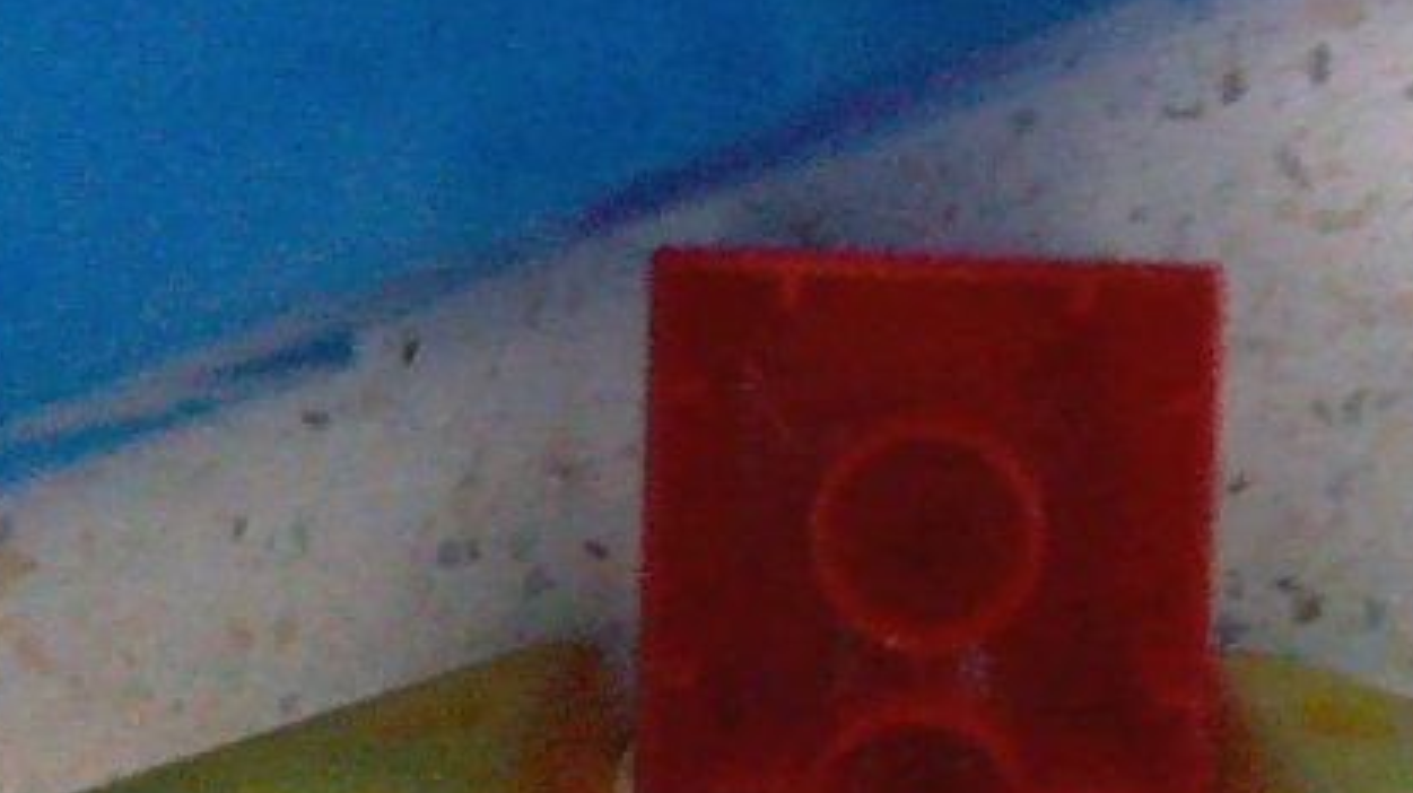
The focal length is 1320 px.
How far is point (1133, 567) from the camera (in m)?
0.074
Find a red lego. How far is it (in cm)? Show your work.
Position in the image: (926, 693)
Endpoints: (642, 649), (1208, 662)
Size in pixels = √((1208 - 642)² + (662 - 649)²) = 566 px
Real size ≈ 3.2 cm
Distance from the camera = focal length · real size / size in pixels = 1320 · 3.2 / 566 = 7.5 cm
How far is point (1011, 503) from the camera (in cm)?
7.3
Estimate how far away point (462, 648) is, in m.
0.096
